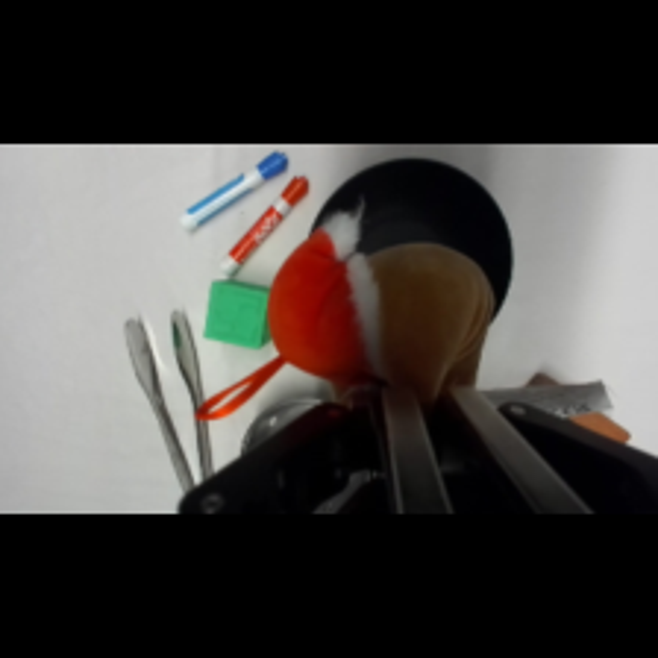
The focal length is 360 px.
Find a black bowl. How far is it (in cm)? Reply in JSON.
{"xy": [456, 221], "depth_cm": 34.0}
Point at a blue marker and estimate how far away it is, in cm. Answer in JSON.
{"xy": [236, 192], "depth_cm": 35.5}
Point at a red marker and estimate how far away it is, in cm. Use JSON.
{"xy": [268, 224], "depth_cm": 35.8}
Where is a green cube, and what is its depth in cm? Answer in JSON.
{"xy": [236, 312], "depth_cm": 33.8}
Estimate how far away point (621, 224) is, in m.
0.35
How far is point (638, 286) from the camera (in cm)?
35.3
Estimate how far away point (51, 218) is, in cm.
38.9
